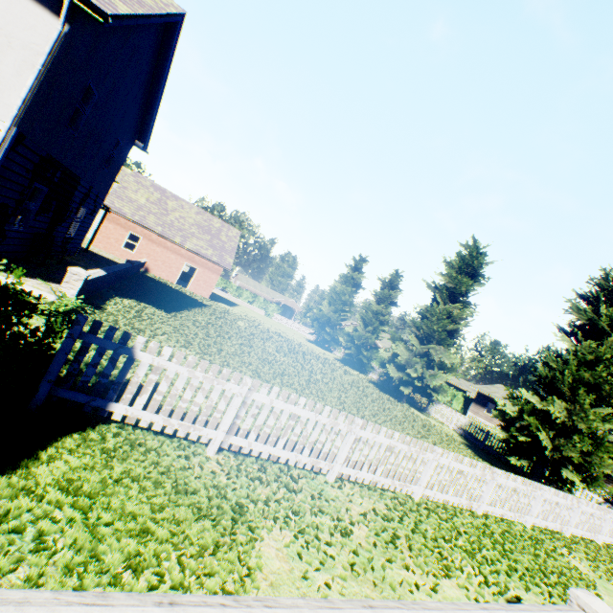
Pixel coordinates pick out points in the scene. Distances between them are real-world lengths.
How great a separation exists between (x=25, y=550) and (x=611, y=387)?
19.0 metres

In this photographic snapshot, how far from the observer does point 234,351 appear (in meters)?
12.6

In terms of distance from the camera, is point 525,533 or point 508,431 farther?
point 508,431

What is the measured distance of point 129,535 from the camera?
2.96 m

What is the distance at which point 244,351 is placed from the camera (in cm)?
1373

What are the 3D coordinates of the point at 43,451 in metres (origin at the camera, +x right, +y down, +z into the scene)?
(-2.95, 1.63, 3.44)

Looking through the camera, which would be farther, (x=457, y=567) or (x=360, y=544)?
(x=457, y=567)

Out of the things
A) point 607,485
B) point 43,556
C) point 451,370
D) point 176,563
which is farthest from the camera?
point 607,485

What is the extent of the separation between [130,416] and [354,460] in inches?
166

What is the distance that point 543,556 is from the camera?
7.27 metres

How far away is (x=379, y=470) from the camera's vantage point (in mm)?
6488

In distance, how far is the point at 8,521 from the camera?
258 centimetres

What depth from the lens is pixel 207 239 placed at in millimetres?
29562

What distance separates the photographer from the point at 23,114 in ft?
23.8

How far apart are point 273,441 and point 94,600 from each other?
3989 millimetres

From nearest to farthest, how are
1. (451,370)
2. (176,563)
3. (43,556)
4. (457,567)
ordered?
1. (43,556)
2. (176,563)
3. (457,567)
4. (451,370)

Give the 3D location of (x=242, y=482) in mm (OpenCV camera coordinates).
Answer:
(-945, 2607, 4547)

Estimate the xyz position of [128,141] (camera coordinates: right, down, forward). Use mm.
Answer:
(-8944, -8318, 15430)

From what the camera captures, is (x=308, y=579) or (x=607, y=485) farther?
(x=607, y=485)

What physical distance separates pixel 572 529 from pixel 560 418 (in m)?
5.20

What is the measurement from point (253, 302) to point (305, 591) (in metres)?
72.9

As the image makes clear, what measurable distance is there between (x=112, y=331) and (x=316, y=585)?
13.2 ft

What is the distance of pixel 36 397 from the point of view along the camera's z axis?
155 inches
